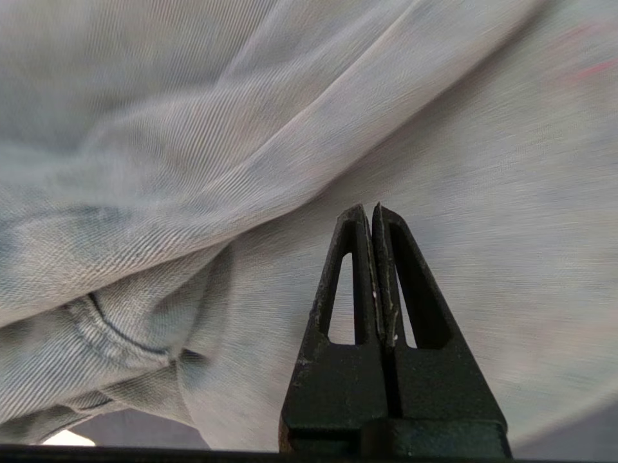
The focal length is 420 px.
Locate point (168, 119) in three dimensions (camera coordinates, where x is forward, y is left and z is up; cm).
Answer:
(18.1, 6.0, 4.8)

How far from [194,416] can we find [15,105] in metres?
0.167

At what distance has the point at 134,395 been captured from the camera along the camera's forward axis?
0.666 feet

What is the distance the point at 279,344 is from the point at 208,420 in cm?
5.2

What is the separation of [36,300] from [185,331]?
0.199 feet

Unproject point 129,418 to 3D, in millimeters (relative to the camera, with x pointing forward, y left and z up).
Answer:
(212, 90, -94)

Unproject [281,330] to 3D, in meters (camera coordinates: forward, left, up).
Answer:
(0.193, 0.012, -0.046)

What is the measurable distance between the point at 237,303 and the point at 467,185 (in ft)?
0.386

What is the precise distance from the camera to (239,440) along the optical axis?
195 mm

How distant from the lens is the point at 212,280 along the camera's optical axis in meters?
0.200

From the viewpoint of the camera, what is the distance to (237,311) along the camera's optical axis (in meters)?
0.199

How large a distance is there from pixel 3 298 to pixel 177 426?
3.85 inches

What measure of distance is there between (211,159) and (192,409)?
120 mm

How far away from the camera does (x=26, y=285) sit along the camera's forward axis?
0.541 ft

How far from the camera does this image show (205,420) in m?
0.200

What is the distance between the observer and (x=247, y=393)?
0.195 meters

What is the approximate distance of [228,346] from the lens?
199 millimetres

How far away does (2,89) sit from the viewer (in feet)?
0.635
